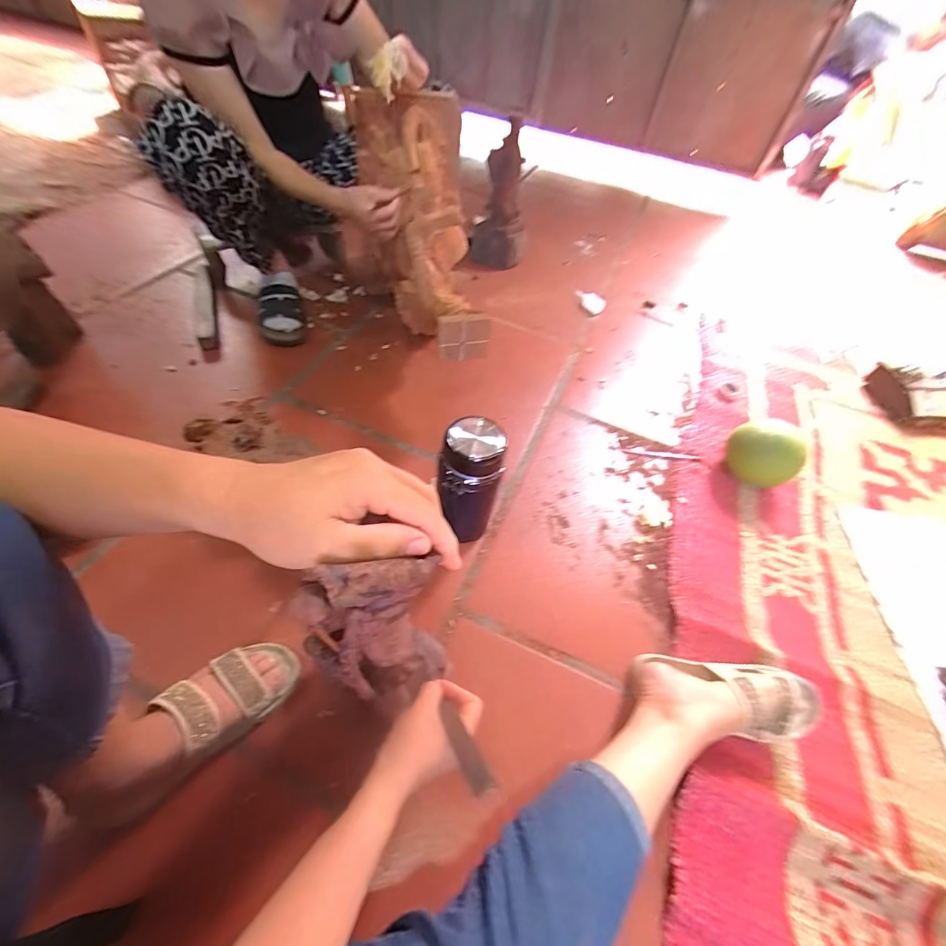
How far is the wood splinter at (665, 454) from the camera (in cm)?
90.8
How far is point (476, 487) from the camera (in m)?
0.623
